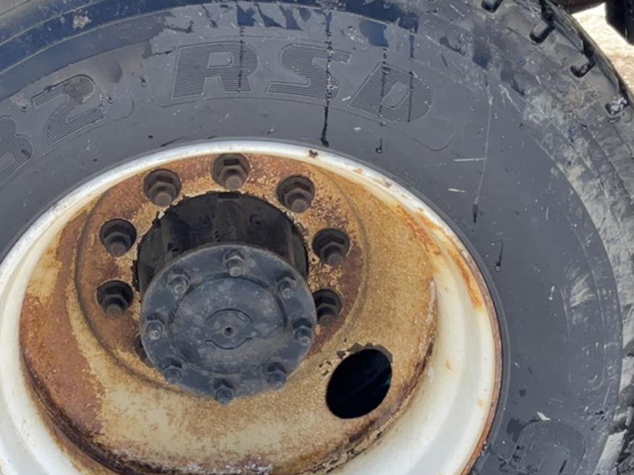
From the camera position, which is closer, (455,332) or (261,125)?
(261,125)

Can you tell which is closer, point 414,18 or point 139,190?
point 414,18

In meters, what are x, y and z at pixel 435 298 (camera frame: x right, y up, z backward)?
(0.20, -0.11, -2.11)

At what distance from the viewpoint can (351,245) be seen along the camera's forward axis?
214 centimetres

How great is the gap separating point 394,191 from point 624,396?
0.51 m

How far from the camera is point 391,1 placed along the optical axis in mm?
1675

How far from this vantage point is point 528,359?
1.88 meters

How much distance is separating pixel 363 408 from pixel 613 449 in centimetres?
44

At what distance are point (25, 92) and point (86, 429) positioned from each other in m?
0.74

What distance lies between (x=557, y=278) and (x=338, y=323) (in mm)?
474

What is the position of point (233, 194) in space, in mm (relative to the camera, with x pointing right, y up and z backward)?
(-141, 72, -2002)

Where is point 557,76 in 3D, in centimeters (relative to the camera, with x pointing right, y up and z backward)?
(34, 23, -175)

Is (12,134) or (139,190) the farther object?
(139,190)

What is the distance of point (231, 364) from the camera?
6.32ft

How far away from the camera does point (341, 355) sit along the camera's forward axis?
2193mm

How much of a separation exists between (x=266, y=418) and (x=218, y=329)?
0.35 meters

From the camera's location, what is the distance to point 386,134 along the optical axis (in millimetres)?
1716

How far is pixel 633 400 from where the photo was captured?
1.95 meters

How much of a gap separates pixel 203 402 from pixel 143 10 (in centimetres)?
82

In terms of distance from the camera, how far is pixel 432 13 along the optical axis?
1689mm

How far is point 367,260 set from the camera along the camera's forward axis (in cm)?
216
